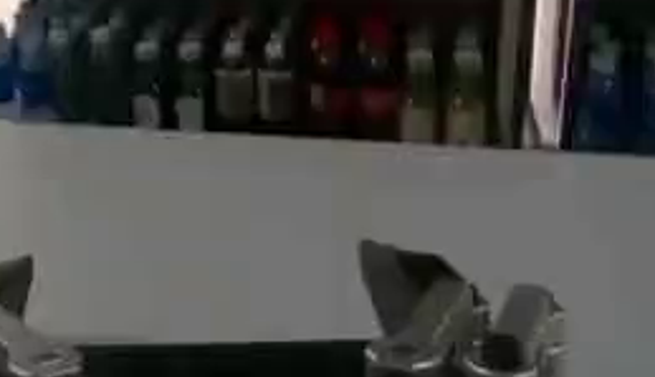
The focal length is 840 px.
camera to pixel (104, 72) distance pls
Options: 1.90m | 1.35m
1.35m
Which lies at the greater depth: pixel (102, 74) or pixel (304, 168)?
Options: pixel (102, 74) | pixel (304, 168)
pixel (102, 74)
Do you think pixel (102, 8) or pixel (537, 21) is closer to the camera?
Options: pixel (102, 8) | pixel (537, 21)
pixel (537, 21)
Estimate how far from the lens pixel (608, 3) is.
Options: 0.96m | 3.06m | 2.08m | 1.41m
1.41m
Not the pixel distance, the real one: how far is pixel (102, 8) from pixel (104, 72)?
Options: 0.08m | 0.17m | 0.04m
0.17m
depth of pixel (378, 89)
Options: 0.60m | 0.88m | 0.41m | 1.30m
1.30m
how far is pixel (102, 74) from pixel (608, 3) in real life
Options: 1.56m | 0.23m | 0.44m | 0.83m
0.83m
